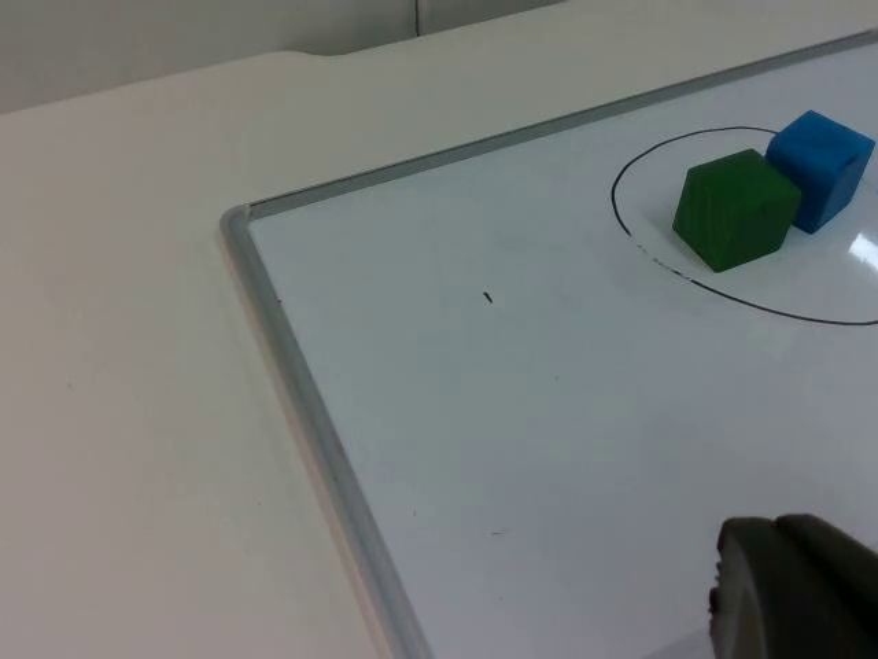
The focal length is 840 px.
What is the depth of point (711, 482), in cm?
43.5
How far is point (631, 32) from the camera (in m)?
0.749
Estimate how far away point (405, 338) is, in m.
0.504
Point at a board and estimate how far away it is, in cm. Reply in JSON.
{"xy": [543, 404], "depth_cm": 46.9}
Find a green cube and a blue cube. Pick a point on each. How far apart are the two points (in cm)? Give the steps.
Green cube: at (738, 205), depth ≈ 50.1 cm
Blue cube: at (815, 151), depth ≈ 53.1 cm
Difference across the image ≈ 6.9 cm
Depth difference = 53.1 - 50.1 = 3.0 cm
Straight-line distance = √(difference across the image² + depth difference²) = √(6.9² + 3.0²) = 7.5 cm
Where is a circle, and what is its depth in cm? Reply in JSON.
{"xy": [818, 280], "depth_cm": 53.2}
